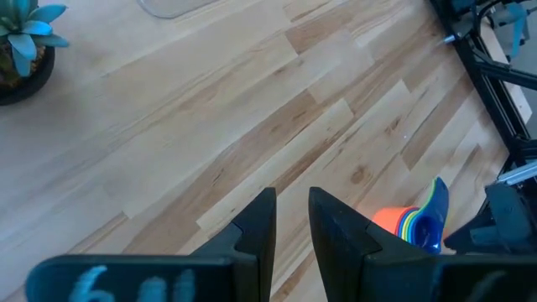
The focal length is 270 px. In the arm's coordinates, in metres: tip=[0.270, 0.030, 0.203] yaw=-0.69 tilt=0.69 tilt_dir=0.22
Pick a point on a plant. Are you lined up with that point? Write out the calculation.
Plant: pixel (25, 18)
Where the gripper would land if lowered vertically: (191, 202)
Offset right in the picture: about -0.134 m
Offset up in the picture: about 0.122 m
Picture right, in the arm's axes = (cos(yaw), sin(yaw)) = (cos(-0.69), sin(-0.69)) = (0.771, -0.637)
Picture up, in the arm's axes = (-sin(yaw), cos(yaw)) = (0.637, 0.771)
Move = offset right * picture right + offset up * picture up = -0.134 * (0.771, -0.637) + 0.122 * (0.637, 0.771) = (-0.026, 0.179) m
Goal = tip + move = (0.270, 0.030) + (-0.026, 0.179) = (0.244, 0.209) m
Distance to move = sqrt((-0.026)^2 + 0.179^2) = 0.181 m
Lined up (within 0.02 m)? 0.181 >= 0.02, so no
